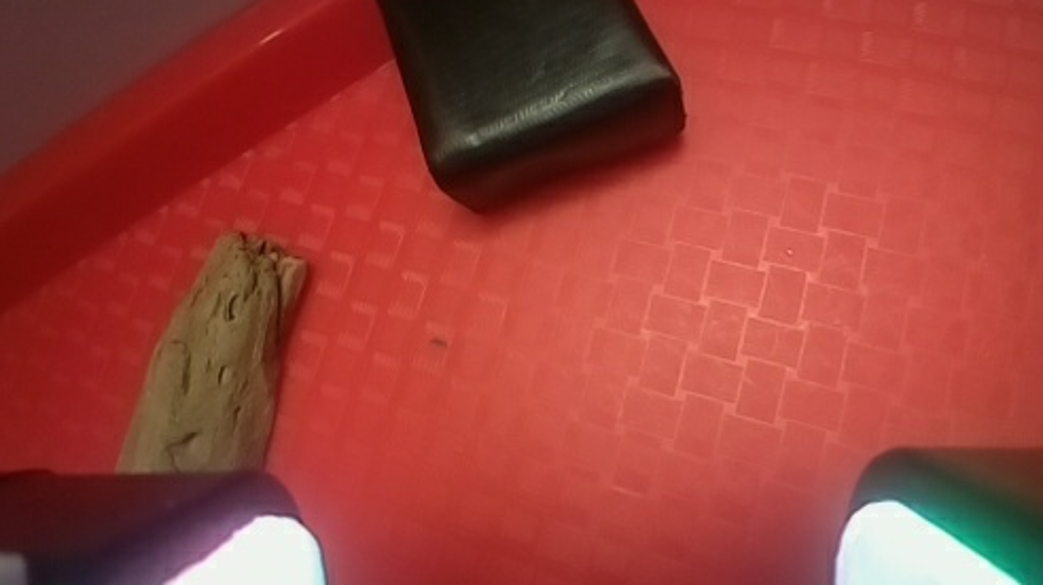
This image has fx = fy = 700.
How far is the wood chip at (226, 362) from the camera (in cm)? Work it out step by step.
Physical size ~ 2.5 cm
Edge pixels: (158, 343), (281, 378)
Size in pixels = sqrt((281 - 158)**2 + (378 - 343)**2) = 128 px
Distance from the camera = focal length * physical size / size in pixels = 700 * 2.5 / 128 = 13.7 cm
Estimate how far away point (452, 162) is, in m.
0.115
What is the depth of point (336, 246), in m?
0.136
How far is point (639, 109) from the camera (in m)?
0.114
